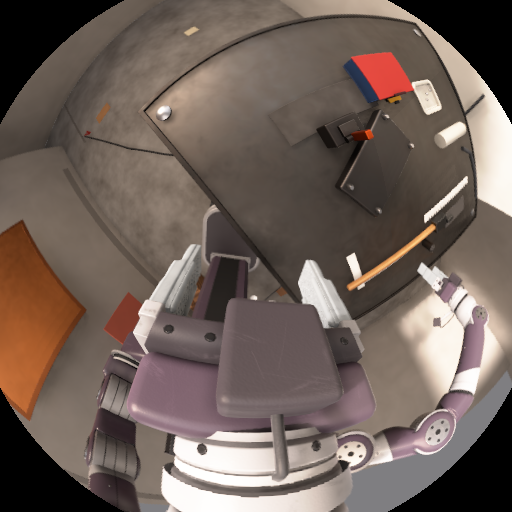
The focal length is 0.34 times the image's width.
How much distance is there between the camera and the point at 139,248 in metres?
1.365

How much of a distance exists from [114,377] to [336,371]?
0.447 meters

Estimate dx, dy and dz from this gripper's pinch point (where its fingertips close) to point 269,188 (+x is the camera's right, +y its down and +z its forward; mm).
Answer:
(36, -176, 250)

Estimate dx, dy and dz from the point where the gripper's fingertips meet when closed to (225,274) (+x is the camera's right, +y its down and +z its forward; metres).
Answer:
(-0.169, 0.096, 0.805)

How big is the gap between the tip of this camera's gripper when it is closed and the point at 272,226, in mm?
318

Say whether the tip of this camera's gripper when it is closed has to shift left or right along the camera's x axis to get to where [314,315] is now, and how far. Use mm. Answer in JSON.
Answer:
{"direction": "right", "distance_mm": 22}

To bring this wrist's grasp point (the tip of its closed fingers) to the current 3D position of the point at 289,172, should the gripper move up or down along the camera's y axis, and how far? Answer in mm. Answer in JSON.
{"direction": "up", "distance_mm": 214}

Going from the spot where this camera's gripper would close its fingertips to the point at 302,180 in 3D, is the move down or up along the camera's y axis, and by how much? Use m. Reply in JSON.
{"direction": "up", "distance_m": 0.198}

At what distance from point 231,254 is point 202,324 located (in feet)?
3.536

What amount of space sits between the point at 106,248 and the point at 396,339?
3414 mm

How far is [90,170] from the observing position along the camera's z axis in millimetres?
937

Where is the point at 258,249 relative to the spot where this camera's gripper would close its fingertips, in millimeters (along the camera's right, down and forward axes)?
(10, -27, 333)

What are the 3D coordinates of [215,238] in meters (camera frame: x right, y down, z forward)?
(-0.256, -0.111, 1.074)

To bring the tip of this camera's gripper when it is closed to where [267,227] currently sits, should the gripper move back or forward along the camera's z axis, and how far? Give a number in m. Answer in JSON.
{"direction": "forward", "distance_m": 0.303}

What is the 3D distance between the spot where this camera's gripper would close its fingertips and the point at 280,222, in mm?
319

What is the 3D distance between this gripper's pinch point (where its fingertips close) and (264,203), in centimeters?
30.6

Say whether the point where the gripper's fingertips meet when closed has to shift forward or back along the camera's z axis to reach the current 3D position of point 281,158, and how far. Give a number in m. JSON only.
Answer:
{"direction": "forward", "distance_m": 0.212}

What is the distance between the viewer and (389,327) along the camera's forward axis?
1804 mm

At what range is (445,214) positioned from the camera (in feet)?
1.272

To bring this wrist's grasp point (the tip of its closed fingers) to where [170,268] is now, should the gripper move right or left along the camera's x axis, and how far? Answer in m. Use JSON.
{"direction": "left", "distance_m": 0.056}
